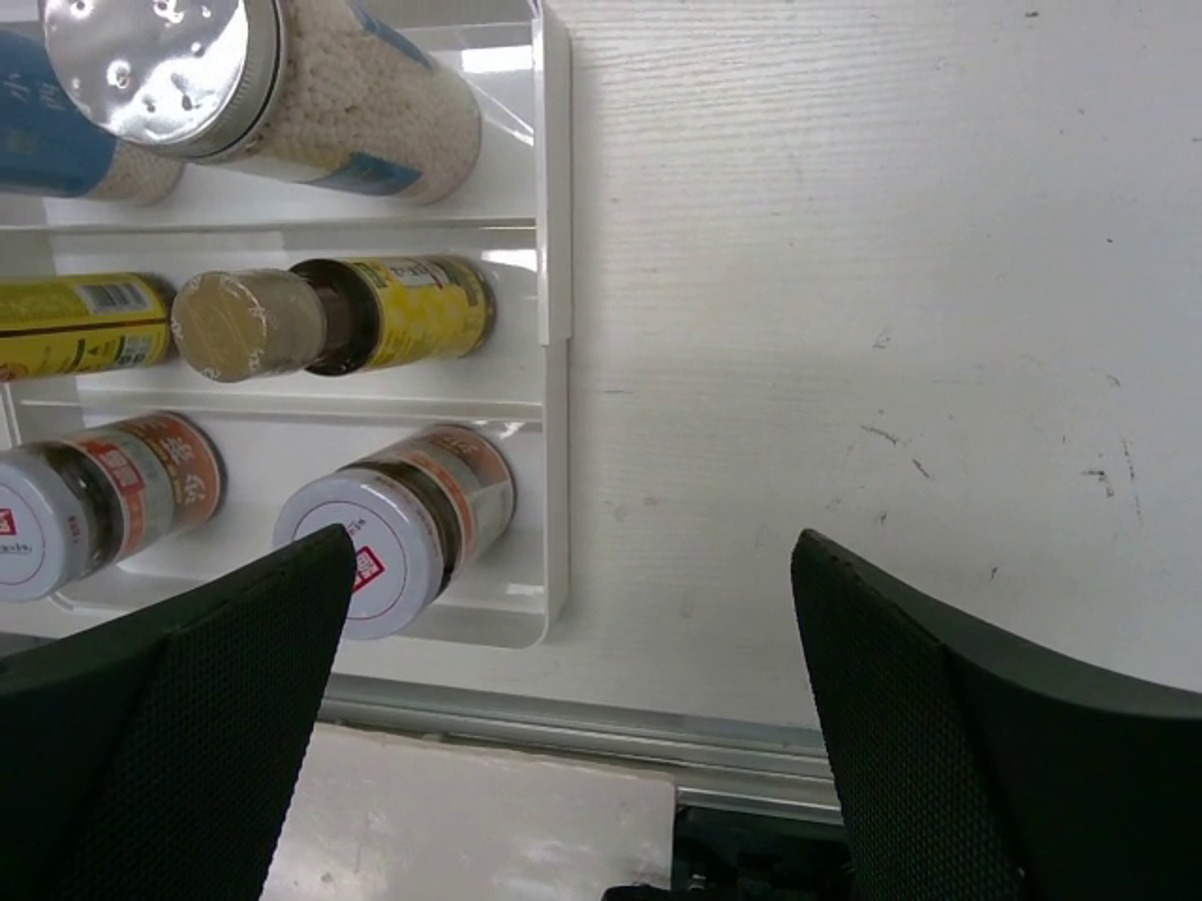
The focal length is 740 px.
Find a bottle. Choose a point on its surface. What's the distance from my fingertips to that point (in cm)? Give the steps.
Where the fingertips would meet: at (570, 543), depth ≈ 14.9 cm
Bottle: at (327, 318), depth ≈ 20.8 cm
Ahead = object depth - fingertip depth = 20.8 - 14.9 = 5.9 cm
Right of the fingertips ≈ -7.1 cm
Down from the fingertips ≈ -5.7 cm
Straight-line distance = √(ahead² + right² + down²) = √(5.9² + (-7.1)² + (-5.7)²) = 10.8 cm
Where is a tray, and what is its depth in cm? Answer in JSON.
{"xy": [286, 430], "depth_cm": 35.8}
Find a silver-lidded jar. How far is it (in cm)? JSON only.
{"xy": [307, 92], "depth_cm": 19.1}
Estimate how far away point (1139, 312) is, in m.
0.276
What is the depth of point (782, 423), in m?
0.314
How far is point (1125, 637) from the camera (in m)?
0.304
